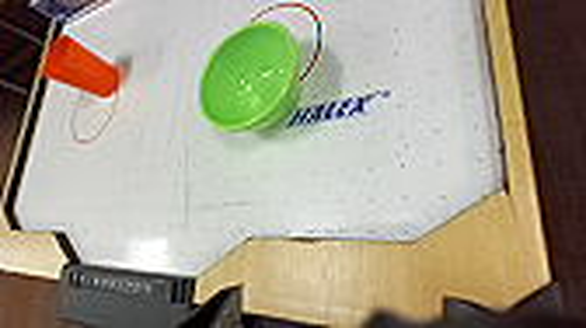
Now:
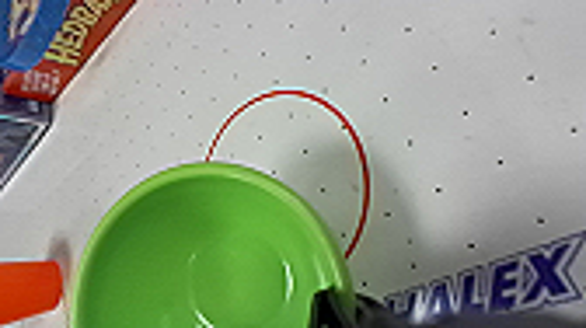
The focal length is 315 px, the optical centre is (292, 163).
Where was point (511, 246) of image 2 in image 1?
[352, 94]
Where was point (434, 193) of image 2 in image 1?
[338, 68]
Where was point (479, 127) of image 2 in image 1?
[367, 45]
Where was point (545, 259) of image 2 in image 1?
[362, 99]
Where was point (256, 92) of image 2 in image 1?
[284, 1]
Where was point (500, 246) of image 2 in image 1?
[350, 93]
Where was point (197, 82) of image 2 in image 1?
out of view
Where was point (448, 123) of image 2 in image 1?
[357, 40]
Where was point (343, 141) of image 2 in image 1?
[313, 37]
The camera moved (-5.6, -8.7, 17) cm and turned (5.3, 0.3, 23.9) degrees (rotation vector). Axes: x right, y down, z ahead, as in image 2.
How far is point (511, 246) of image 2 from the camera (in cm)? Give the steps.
Match in image 1: (352, 94)
Lens distortion: small
With the camera's turn undone = (352, 94) rotated by (-5.3, -0.3, -23.9) degrees = (323, 106)
Disparity in x = 323 - 511 = -188 px
Pixels from centre = 323 - 292 = 31 px
Depth = (focal length · move right - pixels from centre · move ahead) / disparity = (315 · (-5.6) - 31 · 17) / (-188) = (-1764 - 527) / (-188) = -2291 / (-188) = 12.2 cm
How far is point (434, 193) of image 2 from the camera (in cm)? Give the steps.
Match in image 1: (338, 68)
Lens distortion: small
With the camera's turn undone = (338, 68) rotated by (-5.3, -0.3, -23.9) degrees = (300, 88)
Disparity in x = 300 - 434 = -134 px
Pixels from centre = 300 - 292 = 8 px
Depth = (focal length · move right - pixels from centre · move ahead) / disparity = (315 · (-5.6) - 8 · 17) / (-134) = (-1764 - 136) / (-134) = -1900 / (-134) = 14.2 cm
